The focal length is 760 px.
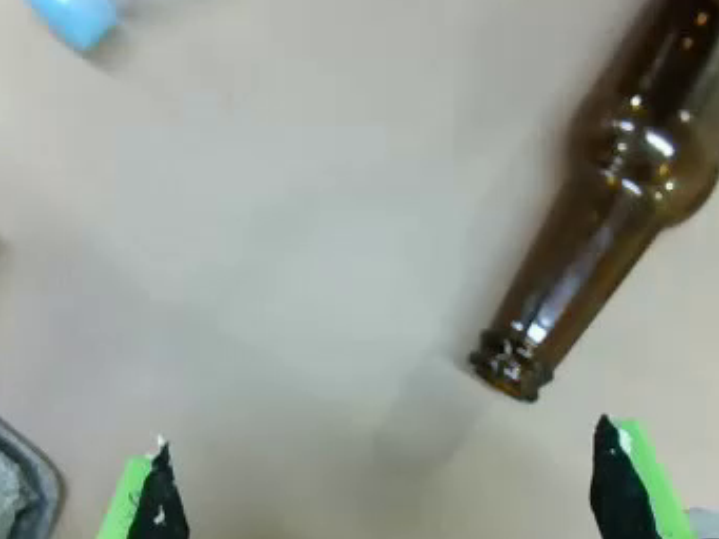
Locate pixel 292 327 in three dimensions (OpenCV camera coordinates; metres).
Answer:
(-0.022, 0.019, 0.252)

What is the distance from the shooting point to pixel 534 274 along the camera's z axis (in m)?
0.232

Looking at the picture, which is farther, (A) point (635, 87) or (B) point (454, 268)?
(B) point (454, 268)

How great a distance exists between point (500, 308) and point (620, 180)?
0.055 metres

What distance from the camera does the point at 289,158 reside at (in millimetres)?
258

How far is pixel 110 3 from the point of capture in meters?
0.224

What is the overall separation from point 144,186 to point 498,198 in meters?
0.122

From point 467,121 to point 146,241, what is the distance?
0.389 feet

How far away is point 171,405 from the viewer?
0.244 m

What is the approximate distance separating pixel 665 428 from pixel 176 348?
0.177 meters

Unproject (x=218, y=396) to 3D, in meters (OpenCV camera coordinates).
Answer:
(-0.046, 0.042, 0.246)

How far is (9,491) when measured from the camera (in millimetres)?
204

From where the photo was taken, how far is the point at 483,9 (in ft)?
0.896

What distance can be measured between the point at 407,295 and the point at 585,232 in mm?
64

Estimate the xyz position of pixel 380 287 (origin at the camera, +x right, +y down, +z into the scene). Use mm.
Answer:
(7, 6, 257)

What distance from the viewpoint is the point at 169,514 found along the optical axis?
135 mm

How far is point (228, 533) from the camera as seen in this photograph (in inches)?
9.52

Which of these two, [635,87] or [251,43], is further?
[251,43]

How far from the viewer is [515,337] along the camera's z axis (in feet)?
0.741

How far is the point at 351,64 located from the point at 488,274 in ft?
0.289

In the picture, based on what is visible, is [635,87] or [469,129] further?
[469,129]
